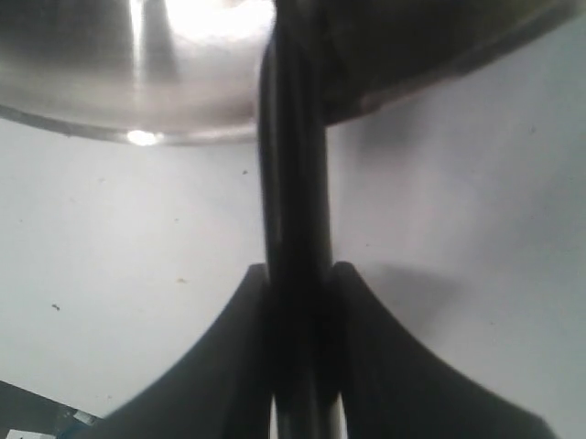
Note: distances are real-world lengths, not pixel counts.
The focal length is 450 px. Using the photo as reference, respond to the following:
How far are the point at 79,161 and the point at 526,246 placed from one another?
4.72 inches

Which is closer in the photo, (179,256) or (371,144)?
(371,144)

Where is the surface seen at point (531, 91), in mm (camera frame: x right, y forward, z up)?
(48, 91, 22)

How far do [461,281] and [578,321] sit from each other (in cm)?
3.1

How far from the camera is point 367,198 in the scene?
113mm

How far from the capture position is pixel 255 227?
0.126 meters

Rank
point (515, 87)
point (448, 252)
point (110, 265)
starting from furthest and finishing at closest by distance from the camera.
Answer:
point (110, 265) > point (448, 252) > point (515, 87)

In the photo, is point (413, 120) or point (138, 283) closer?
point (413, 120)

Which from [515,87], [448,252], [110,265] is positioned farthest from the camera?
[110,265]

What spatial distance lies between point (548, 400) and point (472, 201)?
0.074 m

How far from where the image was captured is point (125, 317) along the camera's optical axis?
0.161 metres

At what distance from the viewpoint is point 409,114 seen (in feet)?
0.325

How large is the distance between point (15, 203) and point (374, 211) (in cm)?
11.2

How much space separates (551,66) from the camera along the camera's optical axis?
0.288ft

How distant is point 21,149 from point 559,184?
14.0 cm

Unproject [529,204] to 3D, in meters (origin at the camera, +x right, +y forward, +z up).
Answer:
(0.054, 0.104, -0.001)

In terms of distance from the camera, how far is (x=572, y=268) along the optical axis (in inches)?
4.33

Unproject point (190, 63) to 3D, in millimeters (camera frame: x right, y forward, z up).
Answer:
(-22, 98, 29)

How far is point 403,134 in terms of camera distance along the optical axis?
10.2 cm

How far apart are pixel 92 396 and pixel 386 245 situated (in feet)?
0.506

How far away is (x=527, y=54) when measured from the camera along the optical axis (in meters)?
0.088

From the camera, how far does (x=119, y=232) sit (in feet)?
0.457

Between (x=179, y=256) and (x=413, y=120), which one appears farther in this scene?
(x=179, y=256)
